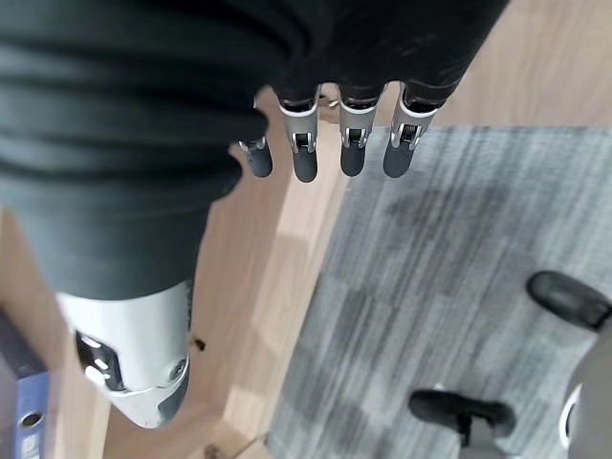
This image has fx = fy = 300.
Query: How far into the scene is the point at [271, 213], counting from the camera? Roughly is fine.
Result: 71 cm.
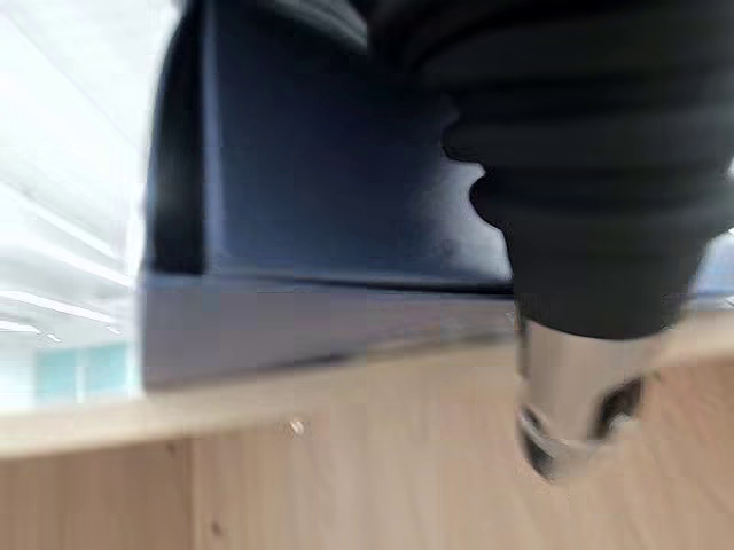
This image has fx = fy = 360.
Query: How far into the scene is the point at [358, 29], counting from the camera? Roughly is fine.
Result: 7 cm.
